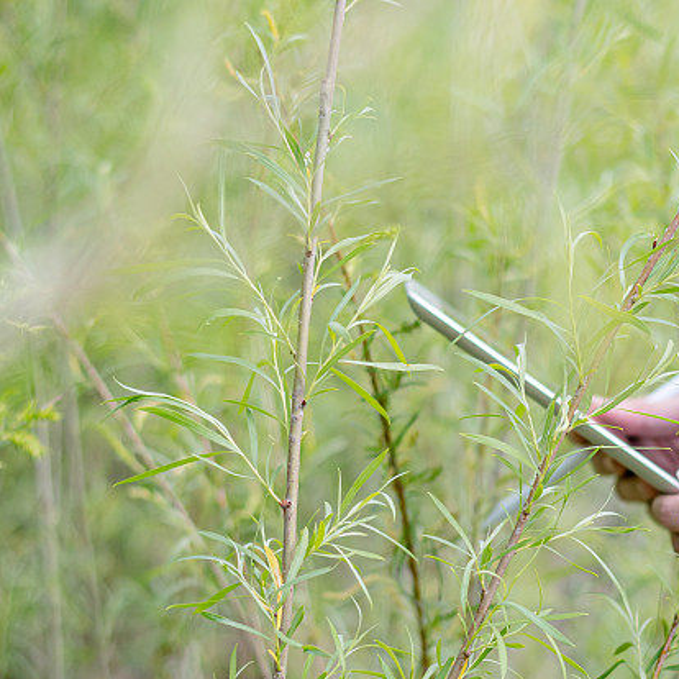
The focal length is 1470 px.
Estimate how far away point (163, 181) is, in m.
1.116
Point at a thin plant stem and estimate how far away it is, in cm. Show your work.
Location: (397, 484)
Opposite edges: (332, 225), (427, 671)
Size in pixels = √((427 - 332)² + (671 - 225)²) = 456 px
Real size ≈ 32.9 cm
Depth = focal length · real size / size in pixels = 1470 · 32.9 / 456 = 106.1 cm
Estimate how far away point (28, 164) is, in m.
1.371
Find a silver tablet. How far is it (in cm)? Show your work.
Location: (533, 387)
Opposite edges: (405, 292), (678, 492)
Size in pixels = √((678 - 405)² + (492 - 292)²) = 338 px
Real size ≈ 19.7 cm
Depth = focal length · real size / size in pixels = 1470 · 19.7 / 338 = 85.7 cm
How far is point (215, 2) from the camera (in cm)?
118.9
